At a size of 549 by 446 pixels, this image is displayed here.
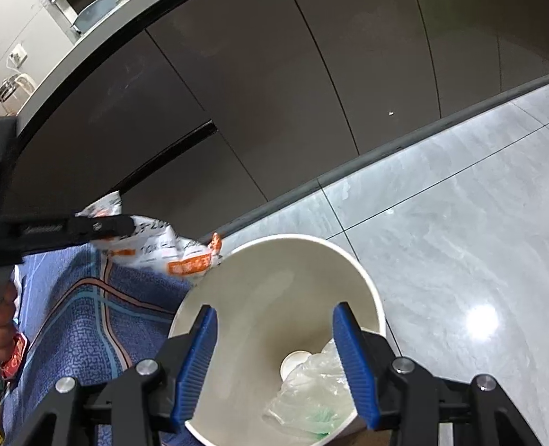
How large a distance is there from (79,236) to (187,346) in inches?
5.15

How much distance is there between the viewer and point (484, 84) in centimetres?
75.4

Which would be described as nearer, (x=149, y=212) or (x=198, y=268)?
(x=198, y=268)

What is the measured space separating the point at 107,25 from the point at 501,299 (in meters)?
1.11

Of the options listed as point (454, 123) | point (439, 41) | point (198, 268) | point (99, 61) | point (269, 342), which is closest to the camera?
point (198, 268)

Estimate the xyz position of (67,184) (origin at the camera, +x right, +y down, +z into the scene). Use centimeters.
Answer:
(-64.1, -12.6, 73.4)

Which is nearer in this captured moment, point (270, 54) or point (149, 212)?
point (270, 54)

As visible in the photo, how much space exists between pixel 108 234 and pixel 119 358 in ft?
0.33

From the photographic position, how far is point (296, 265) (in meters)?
0.29

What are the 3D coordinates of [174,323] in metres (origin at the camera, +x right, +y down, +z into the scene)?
(-0.097, 0.095, 0.257)

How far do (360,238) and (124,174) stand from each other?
708 millimetres

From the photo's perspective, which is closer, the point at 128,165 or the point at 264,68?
the point at 264,68

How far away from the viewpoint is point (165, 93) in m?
0.64

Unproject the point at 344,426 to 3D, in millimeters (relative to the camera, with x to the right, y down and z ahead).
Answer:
(43, 125, 144)

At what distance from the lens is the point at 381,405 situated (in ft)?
0.20

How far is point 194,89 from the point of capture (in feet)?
2.15

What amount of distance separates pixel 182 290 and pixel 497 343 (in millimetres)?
629

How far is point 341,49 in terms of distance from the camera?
649 mm

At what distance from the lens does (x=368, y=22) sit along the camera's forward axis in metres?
0.60

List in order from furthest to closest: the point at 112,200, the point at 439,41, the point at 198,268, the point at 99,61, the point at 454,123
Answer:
1. the point at 454,123
2. the point at 439,41
3. the point at 99,61
4. the point at 198,268
5. the point at 112,200

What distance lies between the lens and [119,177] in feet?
2.54

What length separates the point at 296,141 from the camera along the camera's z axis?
0.83m

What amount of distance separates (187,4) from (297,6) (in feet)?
0.84
